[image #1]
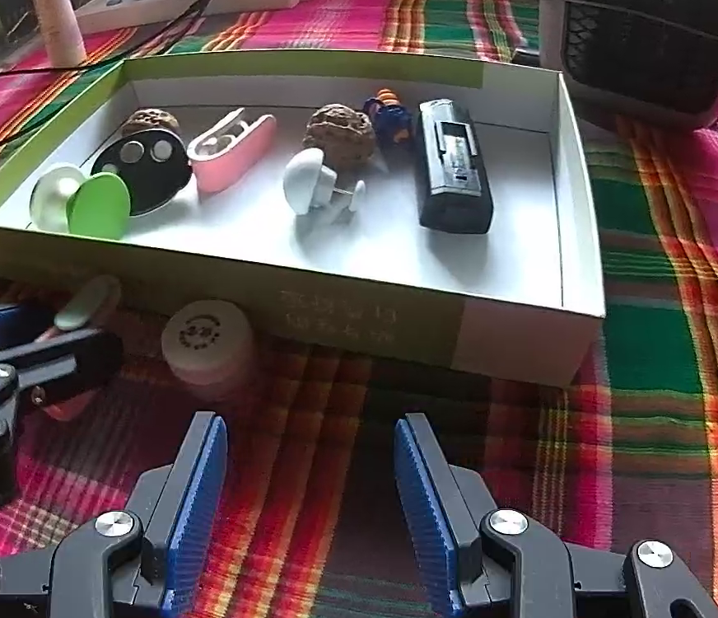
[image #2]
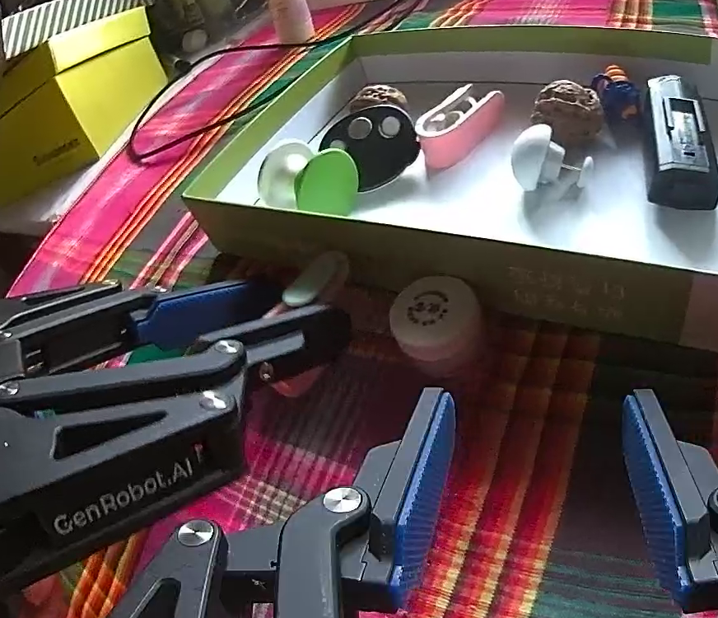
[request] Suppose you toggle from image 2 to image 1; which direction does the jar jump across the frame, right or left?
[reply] Left
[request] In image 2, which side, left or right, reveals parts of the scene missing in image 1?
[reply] Left
